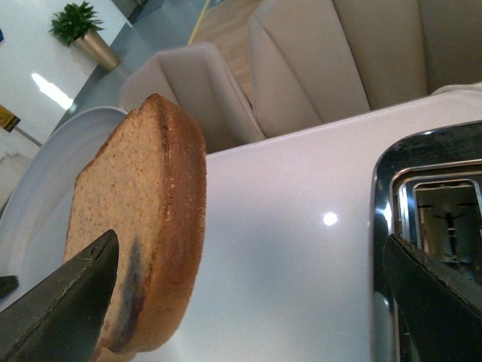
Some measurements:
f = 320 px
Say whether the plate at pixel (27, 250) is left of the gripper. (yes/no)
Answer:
Yes.
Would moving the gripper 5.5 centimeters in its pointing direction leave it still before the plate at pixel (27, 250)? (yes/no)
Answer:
Yes.
